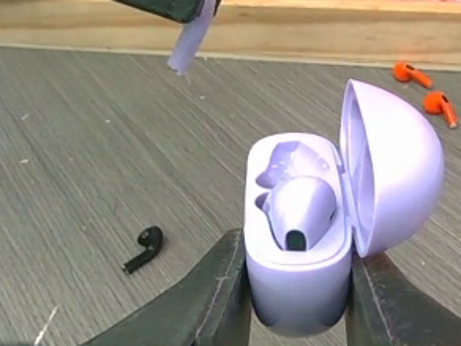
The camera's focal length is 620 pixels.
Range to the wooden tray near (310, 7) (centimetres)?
46.7 cm.

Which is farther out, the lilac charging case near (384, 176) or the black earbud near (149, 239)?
The black earbud.

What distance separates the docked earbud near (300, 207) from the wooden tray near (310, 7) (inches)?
14.8 in.

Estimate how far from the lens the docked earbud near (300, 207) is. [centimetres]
11.4 cm.

